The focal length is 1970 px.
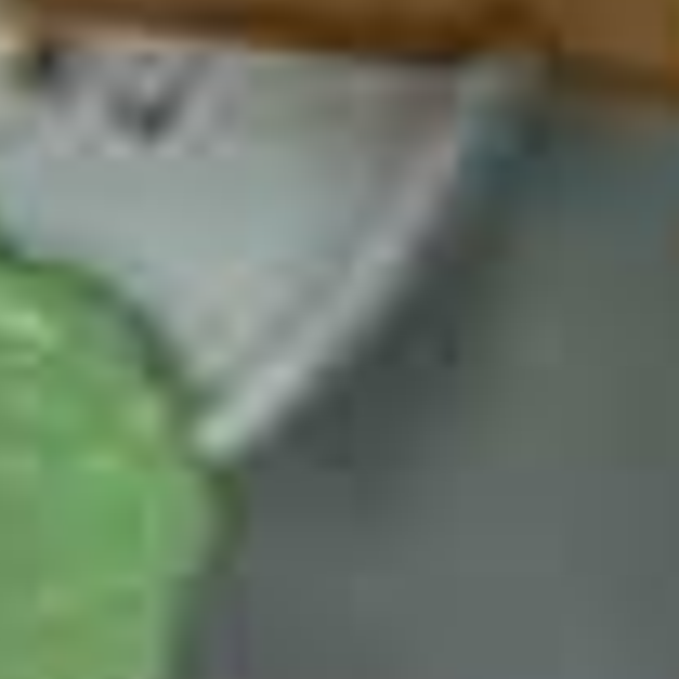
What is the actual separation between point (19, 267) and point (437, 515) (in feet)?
0.413

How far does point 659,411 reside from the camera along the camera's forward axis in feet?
1.055

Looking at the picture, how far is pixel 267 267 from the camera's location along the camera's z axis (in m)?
0.227

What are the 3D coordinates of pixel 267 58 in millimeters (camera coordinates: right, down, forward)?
(-8, -31, 216)

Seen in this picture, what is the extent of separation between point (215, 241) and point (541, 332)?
4.09 inches

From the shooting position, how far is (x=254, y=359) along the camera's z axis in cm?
22.7

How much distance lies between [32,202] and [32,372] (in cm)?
1.9

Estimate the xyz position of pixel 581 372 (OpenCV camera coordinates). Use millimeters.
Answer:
(39, 5, 321)

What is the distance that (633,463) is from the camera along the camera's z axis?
327 mm

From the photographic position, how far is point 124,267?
0.751ft

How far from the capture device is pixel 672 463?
1.068 feet

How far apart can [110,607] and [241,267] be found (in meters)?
0.043

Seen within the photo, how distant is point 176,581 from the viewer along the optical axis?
0.231 metres

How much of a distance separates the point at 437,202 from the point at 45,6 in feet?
0.149

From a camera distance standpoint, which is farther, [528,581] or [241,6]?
[528,581]

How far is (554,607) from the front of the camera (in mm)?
340

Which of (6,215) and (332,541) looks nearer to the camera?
(6,215)

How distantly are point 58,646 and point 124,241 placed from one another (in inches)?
1.94

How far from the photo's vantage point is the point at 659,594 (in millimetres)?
336

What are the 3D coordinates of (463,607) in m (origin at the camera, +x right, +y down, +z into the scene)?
(0.022, 0.046, 0.343)

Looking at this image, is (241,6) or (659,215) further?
(659,215)
